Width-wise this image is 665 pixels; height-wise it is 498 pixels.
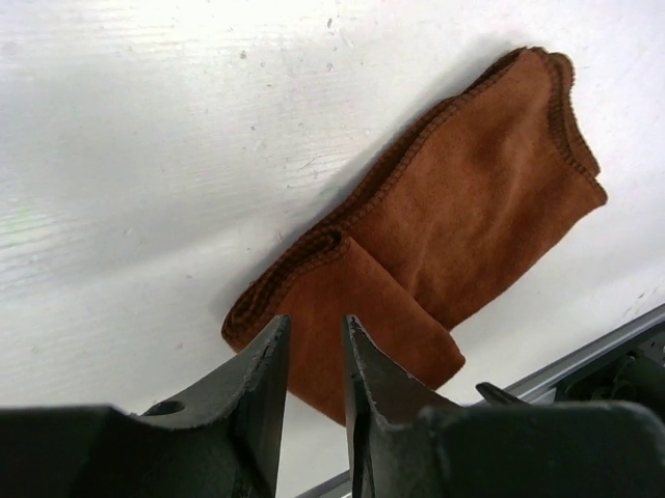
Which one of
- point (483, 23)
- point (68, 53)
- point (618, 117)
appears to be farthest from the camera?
point (618, 117)

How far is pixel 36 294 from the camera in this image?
17.3cm

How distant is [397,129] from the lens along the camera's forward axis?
0.22 metres

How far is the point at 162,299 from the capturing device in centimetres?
19.8

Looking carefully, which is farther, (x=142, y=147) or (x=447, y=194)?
(x=447, y=194)

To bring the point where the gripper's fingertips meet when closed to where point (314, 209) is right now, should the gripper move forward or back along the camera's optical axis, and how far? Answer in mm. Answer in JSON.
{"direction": "forward", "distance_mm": 69}

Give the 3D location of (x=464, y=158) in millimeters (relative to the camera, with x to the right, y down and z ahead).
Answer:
(74, -55, 237)

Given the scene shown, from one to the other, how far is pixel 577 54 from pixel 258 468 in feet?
0.99

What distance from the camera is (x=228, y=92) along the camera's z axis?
17.7 cm

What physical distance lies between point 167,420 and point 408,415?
38mm

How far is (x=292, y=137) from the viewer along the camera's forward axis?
197 mm

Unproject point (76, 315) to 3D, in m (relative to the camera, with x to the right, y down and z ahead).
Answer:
(-0.120, 0.029, 0.183)

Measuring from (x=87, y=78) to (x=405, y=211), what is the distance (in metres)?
0.16

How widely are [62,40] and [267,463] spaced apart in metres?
0.16

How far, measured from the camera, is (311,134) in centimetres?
20.1

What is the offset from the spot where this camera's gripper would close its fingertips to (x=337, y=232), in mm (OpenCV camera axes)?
(7, -34, 60)

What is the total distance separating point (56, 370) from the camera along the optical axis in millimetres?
188

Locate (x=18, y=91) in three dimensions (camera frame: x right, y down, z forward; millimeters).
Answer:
(-117, -59, 146)

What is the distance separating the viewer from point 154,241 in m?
0.19

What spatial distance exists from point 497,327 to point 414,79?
217mm

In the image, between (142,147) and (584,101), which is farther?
(584,101)

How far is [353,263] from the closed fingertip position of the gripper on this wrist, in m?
0.07

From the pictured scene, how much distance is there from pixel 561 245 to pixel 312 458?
0.852 ft

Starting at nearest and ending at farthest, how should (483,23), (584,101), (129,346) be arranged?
1. (129,346)
2. (483,23)
3. (584,101)

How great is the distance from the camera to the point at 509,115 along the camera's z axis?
0.23 m

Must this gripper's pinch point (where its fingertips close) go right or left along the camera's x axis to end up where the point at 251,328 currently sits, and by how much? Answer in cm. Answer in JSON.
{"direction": "left", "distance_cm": 3.6}

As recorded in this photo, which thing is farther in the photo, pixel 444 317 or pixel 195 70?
pixel 444 317
